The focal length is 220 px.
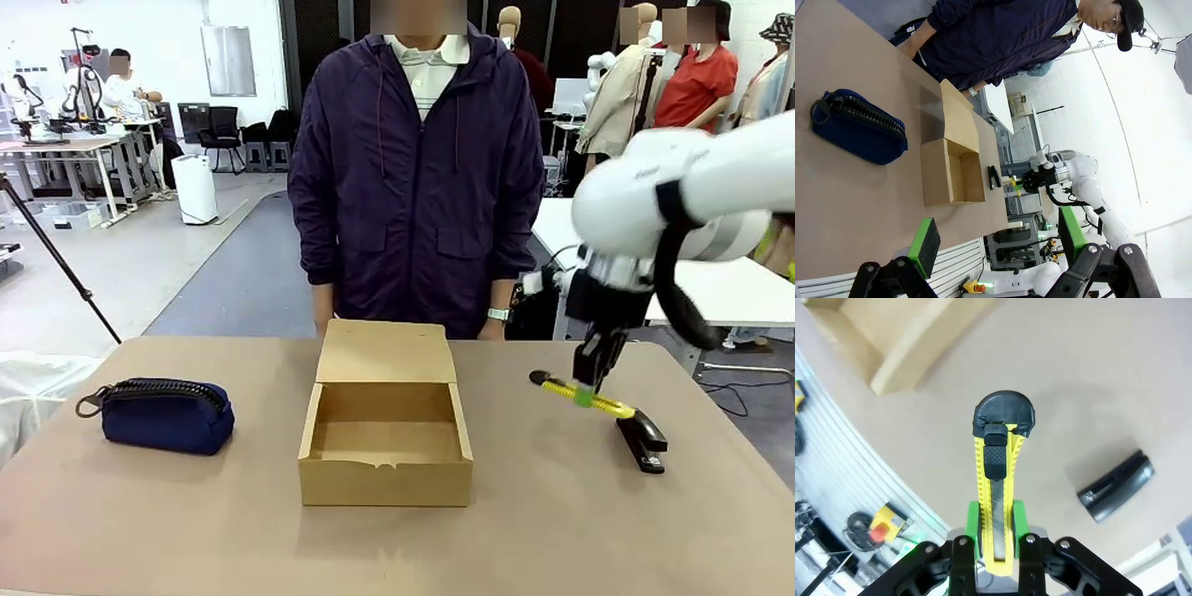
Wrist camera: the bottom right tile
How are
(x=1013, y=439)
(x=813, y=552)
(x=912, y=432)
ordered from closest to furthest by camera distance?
1. (x=1013, y=439)
2. (x=912, y=432)
3. (x=813, y=552)

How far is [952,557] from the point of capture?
0.094m

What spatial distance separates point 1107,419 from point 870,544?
2.376 ft

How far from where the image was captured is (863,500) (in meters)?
0.579

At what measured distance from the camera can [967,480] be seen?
341 mm

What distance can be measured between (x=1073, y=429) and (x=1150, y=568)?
748 millimetres

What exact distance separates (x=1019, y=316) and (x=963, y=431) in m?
0.174

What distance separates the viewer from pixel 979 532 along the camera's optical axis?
119 mm

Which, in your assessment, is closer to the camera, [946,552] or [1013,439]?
[946,552]

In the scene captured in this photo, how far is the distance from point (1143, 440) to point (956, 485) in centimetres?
29.1

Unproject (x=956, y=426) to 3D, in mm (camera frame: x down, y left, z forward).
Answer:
(-35, 53, 315)

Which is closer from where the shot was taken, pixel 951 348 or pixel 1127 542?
pixel 951 348

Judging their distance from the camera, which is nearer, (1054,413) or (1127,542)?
(1054,413)

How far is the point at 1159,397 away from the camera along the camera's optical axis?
0.248 meters

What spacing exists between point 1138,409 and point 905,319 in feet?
1.151

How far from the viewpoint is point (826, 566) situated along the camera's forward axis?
61.0 centimetres

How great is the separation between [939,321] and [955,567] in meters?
0.216

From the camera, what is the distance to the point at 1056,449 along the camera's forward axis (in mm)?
302

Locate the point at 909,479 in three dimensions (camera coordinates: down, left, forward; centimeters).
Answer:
(4.6, 14.3, 36.0)

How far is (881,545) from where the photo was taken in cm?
59.9

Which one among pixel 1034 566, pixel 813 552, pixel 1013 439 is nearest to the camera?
pixel 1034 566

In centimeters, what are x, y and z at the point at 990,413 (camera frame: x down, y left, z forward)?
(-2.0, 0.2, 12.0)

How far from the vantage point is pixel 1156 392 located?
24.7 cm
